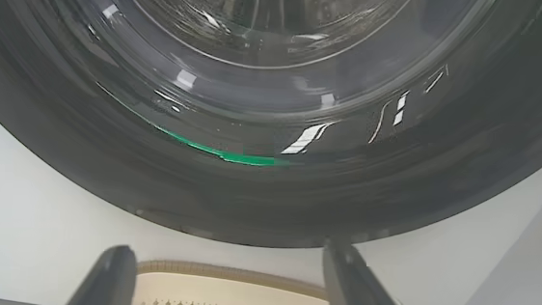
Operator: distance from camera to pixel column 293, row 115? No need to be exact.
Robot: Depth: 15 in.
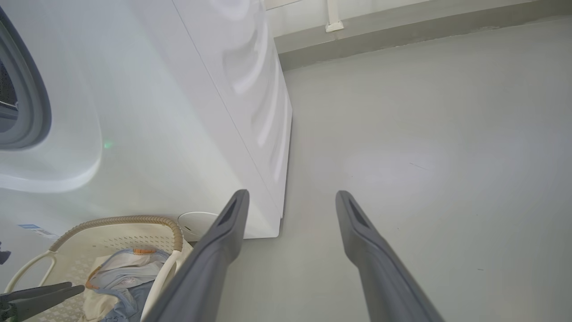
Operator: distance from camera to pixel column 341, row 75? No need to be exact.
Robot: Depth: 31 in.
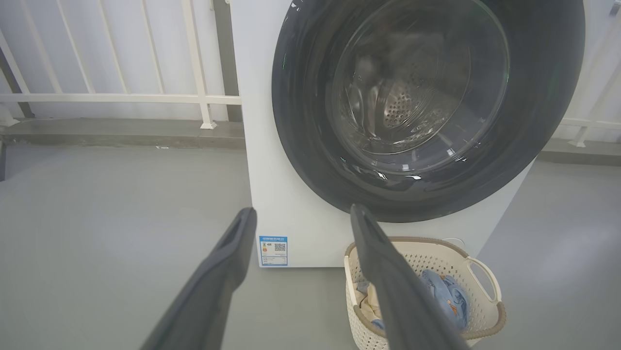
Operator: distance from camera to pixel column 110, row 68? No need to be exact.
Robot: Depth: 46 in.
